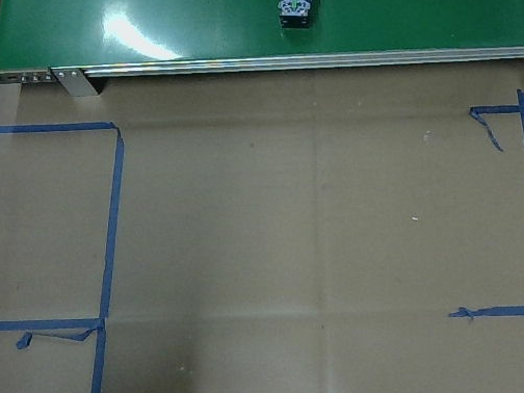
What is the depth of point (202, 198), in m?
0.849
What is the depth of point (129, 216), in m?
0.843
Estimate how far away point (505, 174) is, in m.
0.841
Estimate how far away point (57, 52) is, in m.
0.863
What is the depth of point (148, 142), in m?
0.884
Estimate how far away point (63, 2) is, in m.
0.898
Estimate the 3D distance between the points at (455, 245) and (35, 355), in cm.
47.4
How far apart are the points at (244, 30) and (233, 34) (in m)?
0.015
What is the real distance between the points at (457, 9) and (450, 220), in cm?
24.9
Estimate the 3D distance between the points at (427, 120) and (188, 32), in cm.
30.5
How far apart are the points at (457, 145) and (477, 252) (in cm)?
13.1
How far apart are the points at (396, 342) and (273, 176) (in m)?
0.234
